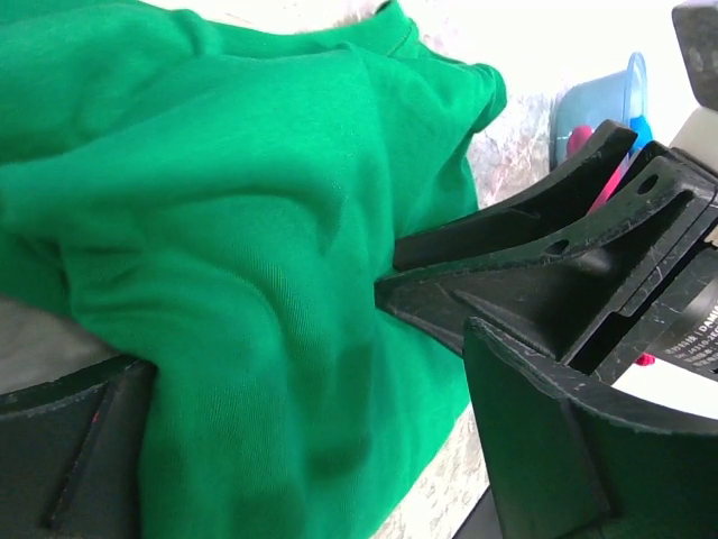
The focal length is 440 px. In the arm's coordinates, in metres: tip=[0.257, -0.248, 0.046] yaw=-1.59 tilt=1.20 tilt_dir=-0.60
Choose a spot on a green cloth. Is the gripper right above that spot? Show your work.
Green cloth: pixel (213, 184)
Going straight down, the gripper lands at: (339, 324)
Error right in the image ≈ -0.050 m
Error up in the image ≈ 0.039 m
Image right, in the arm's axes = (cos(yaw), sin(yaw)) = (cos(-1.59), sin(-1.59)) = (-0.019, -1.000)
Image up, in the arm's axes = (-sin(yaw), cos(yaw)) = (1.000, -0.019)
Move = error right × image right + error up × image up = -0.050 × (-0.019, -1.000) + 0.039 × (1.000, -0.019) = (0.040, 0.049) m
Goal = tip + move = (0.257, -0.248) + (0.040, 0.049) = (0.297, -0.199) m
Length of the move = √(0.040² + 0.049²) = 0.063 m
Lined up (within 0.02 m)? 0.063 ≥ 0.02, so no
